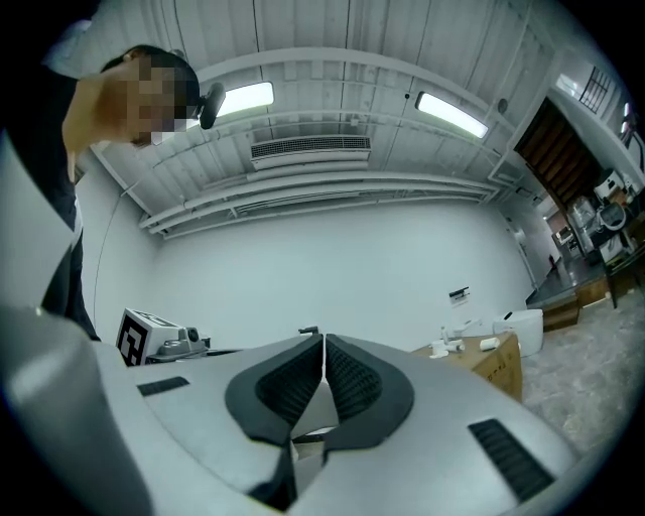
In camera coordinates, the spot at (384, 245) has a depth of 1.74 metres.
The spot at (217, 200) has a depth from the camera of 1.59 metres.
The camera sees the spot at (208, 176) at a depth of 1.49 metres.
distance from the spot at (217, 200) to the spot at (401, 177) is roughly 2.30 metres
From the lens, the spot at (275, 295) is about 1.46 metres away.
